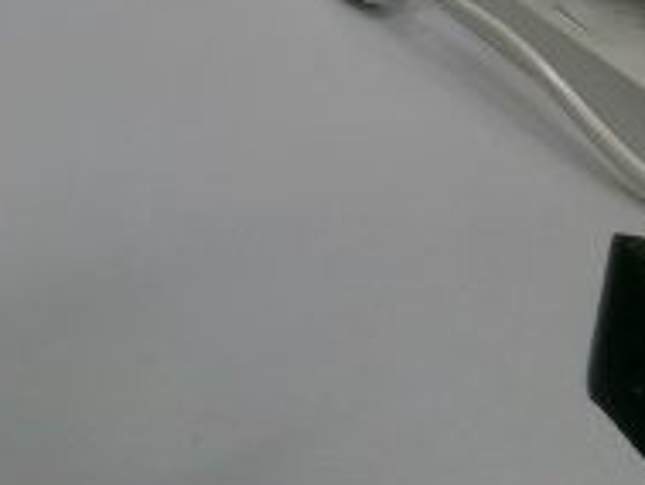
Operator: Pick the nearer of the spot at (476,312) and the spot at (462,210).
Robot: the spot at (476,312)
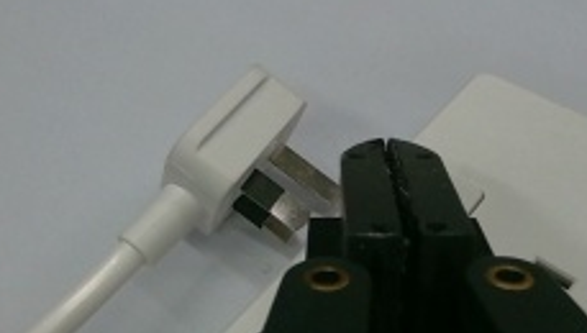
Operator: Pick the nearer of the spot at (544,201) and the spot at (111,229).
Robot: the spot at (544,201)
